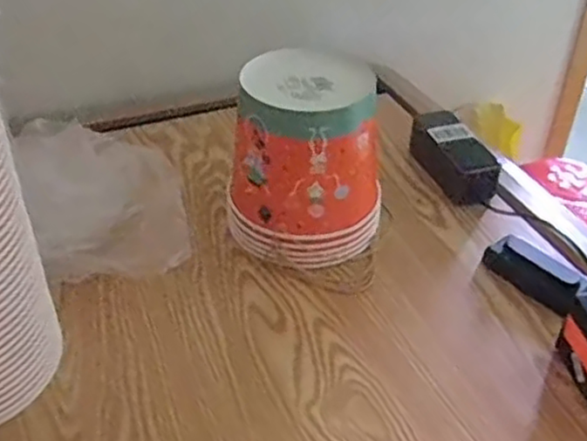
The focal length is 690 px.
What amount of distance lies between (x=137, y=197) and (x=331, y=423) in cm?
31.3

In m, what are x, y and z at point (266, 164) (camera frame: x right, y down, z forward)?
(-0.025, -0.052, 0.643)

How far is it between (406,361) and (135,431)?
0.777 feet

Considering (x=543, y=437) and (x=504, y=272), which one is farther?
(x=504, y=272)

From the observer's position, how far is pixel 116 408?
1.840 ft

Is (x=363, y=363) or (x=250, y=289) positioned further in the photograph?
(x=250, y=289)

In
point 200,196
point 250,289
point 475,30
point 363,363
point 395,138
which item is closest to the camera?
point 363,363

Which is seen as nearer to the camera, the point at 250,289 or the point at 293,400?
the point at 293,400

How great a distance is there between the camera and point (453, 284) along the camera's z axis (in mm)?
687

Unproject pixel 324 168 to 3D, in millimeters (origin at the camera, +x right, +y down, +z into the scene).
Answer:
(29, -48, 634)

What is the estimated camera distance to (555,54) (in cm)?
129.0

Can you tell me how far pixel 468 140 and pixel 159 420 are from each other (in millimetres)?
464

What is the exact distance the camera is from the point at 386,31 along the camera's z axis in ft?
4.156

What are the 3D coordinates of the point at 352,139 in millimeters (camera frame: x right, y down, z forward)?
(56, -76, 644)

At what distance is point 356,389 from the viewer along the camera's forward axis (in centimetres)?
58.5

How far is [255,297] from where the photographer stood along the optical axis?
660 mm

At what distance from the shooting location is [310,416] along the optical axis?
1.845 feet

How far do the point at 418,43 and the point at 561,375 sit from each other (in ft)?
2.656

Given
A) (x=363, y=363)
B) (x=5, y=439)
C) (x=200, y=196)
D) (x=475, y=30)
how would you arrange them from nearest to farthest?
(x=5, y=439) → (x=363, y=363) → (x=200, y=196) → (x=475, y=30)

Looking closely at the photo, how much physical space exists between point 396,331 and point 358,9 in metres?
0.793

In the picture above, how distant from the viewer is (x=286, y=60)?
70.3 centimetres

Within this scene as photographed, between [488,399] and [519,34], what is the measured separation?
0.881 metres

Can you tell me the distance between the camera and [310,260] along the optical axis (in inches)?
26.87
